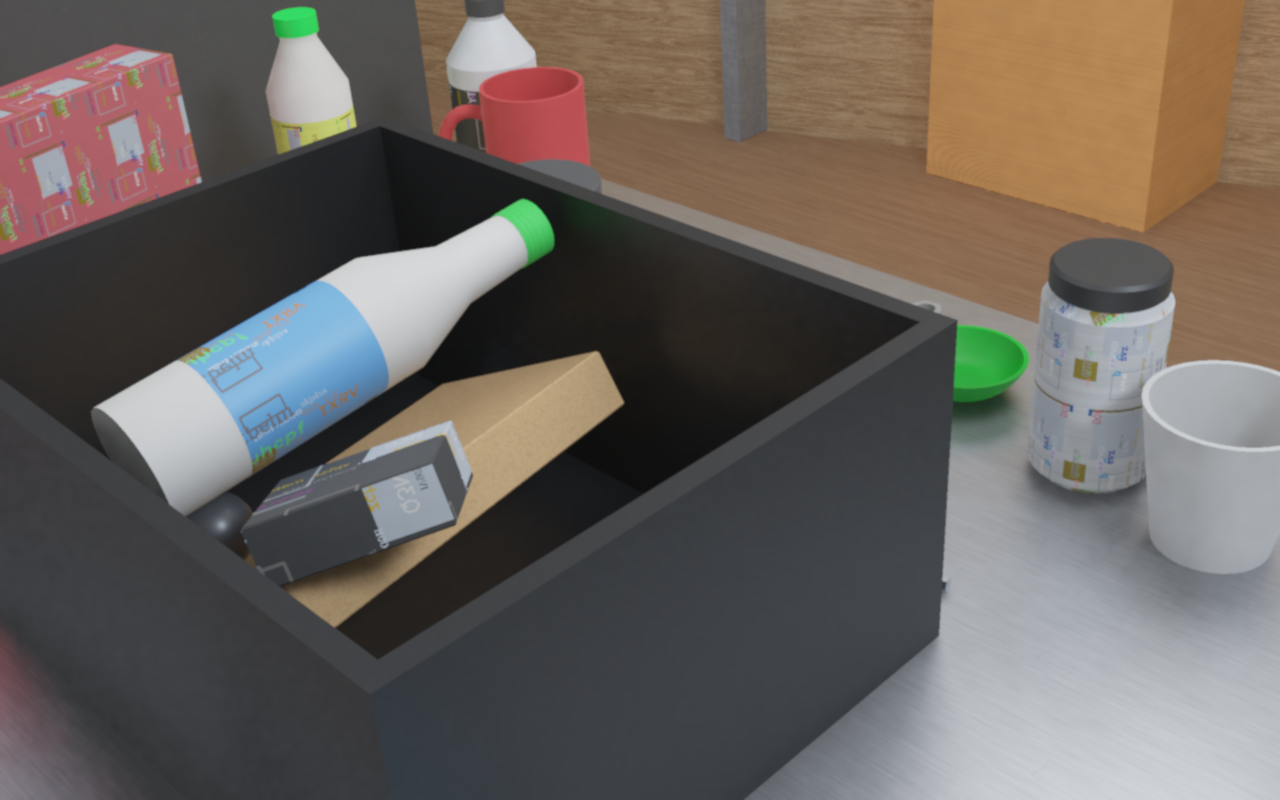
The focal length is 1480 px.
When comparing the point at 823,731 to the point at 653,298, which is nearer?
the point at 823,731

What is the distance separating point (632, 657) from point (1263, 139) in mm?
2911

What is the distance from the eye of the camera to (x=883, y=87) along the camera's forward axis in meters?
3.37

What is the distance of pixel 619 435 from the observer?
80.6 centimetres

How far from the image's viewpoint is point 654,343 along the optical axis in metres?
0.75

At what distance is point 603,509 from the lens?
801 mm

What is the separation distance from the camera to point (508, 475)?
0.70 m

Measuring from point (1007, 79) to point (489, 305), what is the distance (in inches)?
94.76

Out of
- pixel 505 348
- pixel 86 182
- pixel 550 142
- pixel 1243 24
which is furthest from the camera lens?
pixel 1243 24

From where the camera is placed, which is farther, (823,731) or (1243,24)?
(1243,24)

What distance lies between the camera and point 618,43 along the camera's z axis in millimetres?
3608

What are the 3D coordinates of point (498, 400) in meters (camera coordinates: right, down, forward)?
(-0.071, 0.000, 0.741)

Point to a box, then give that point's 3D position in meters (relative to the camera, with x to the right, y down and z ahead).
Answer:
[360,505], at (-0.112, 0.042, 0.591)

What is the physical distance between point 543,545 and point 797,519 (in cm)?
23.1

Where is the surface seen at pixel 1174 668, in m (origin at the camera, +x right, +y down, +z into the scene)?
(0.243, 0.122, 0.673)

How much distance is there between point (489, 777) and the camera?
49.4cm

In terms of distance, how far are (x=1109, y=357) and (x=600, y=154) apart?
2816mm

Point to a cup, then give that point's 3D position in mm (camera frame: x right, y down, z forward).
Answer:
[1211, 482], at (268, 39, 695)

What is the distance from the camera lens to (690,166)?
133.38 inches
